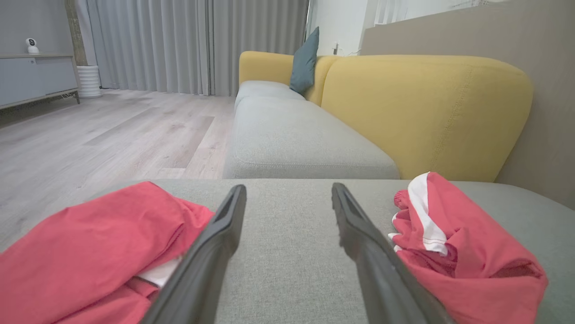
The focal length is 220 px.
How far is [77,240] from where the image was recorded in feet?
0.673

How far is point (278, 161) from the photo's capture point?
2.053ft

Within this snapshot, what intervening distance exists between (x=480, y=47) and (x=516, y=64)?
0.170m

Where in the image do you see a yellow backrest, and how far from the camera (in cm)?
(426,112), 66.0 cm

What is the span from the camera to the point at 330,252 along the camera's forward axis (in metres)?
0.278

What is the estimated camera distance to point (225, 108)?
8.918ft

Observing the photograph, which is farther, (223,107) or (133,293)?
(223,107)

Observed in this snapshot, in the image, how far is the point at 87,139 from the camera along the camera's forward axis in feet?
4.744

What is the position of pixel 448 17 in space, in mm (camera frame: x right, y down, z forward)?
(712, -684, 933)

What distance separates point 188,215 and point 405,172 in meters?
0.711

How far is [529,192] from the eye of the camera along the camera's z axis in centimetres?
56.3

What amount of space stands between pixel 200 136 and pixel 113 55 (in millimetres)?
2593

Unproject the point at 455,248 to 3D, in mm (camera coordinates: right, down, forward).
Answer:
(184, 84, 235)

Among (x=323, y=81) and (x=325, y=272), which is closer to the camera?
(x=325, y=272)

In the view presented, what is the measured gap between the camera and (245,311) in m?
0.207

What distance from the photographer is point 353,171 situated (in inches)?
26.08

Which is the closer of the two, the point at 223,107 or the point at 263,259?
the point at 263,259

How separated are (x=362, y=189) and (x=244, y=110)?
2.793ft
